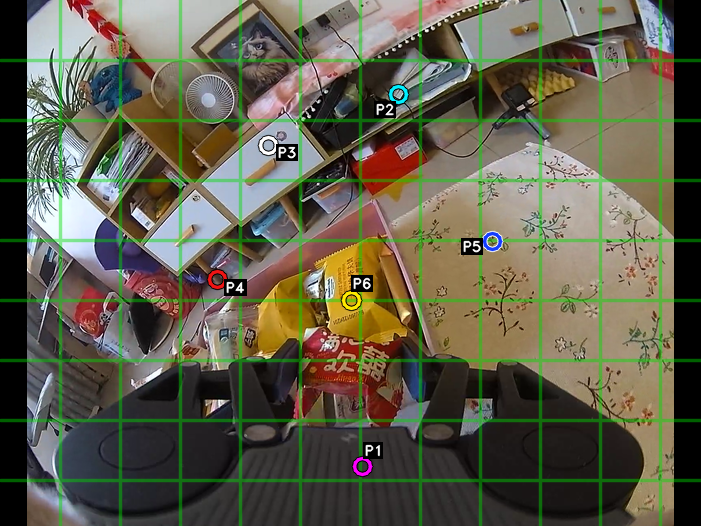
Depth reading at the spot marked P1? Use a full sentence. From the viewpoint of this photo, the spot marked P1 is 4.7 cm away.
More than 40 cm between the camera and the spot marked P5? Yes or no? No
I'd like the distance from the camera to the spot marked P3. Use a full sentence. From the lens, the spot marked P3 is about 82.0 cm away.
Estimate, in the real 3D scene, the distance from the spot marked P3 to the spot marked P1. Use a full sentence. A string stretched from the spot marked P3 to the spot marked P1 would measure 91.4 cm.
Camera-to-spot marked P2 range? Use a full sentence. In this image, the depth of the spot marked P2 is roughly 76.4 cm.
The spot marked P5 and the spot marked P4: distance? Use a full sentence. The straight-line distance between the spot marked P5 and the spot marked P4 is 117.9 cm.
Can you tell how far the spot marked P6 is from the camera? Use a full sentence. From the viewpoint of this photo, the spot marked P6 is 21.8 cm away.
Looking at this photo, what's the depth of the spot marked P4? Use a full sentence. The picture puts the spot marked P4 at a depth of 119.5 cm.
